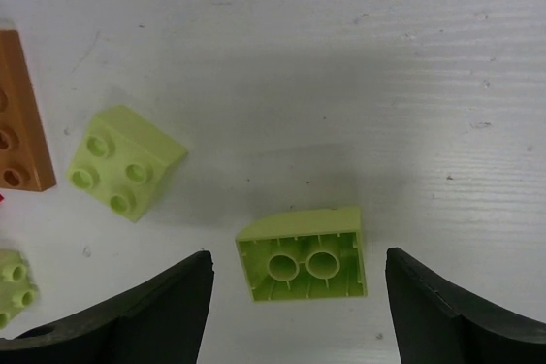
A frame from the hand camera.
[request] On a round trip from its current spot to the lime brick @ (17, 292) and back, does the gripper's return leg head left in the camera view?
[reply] no
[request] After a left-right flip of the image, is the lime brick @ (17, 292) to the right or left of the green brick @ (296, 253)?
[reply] right
